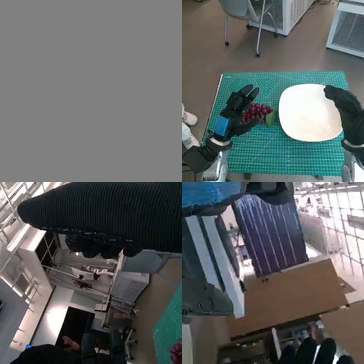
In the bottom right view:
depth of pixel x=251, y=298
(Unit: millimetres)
Roughly 4581 mm from the viewpoint.
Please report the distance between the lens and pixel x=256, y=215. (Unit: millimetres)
I'd estimate 1626 mm.
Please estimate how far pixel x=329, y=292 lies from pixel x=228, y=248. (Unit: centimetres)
Estimated: 320.4 cm.
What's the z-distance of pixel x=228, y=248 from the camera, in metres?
1.577 m, roughly.
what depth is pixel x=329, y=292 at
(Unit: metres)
About 4.490 m.
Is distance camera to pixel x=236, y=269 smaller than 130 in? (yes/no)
Yes
